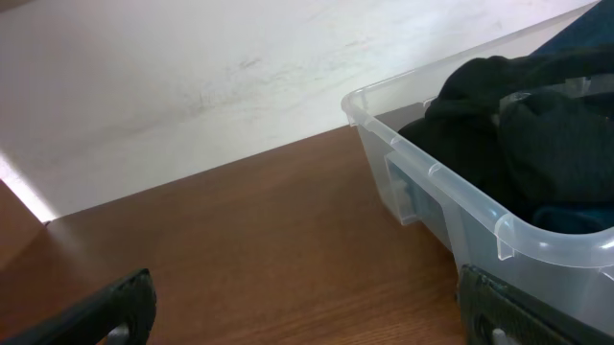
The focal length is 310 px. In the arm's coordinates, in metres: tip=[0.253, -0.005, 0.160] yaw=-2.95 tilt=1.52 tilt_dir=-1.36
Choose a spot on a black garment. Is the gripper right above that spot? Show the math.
Black garment: at (537, 134)
Going straight down, the gripper lands: below the image
Offset right in the image ≈ 0.130 m
Offset up in the image ≈ 0.103 m
Image right, in the arm's axes = (cos(yaw), sin(yaw)) = (cos(-2.95), sin(-2.95)) = (-0.982, -0.190)
Image up, in the arm's axes = (-sin(yaw), cos(yaw)) = (0.190, -0.982)
Move = offset right × image right + offset up × image up = 0.130 × (-0.982, -0.190) + 0.103 × (0.190, -0.982) = (-0.108, -0.126) m
Target = tip + move = (0.253, -0.005) + (-0.108, -0.126) = (0.145, -0.131) m
Distance to move = √((-0.108)² + (-0.126)²) = 0.166 m
Lined up (within 0.02 m)? 0.166 ≥ 0.02, so no
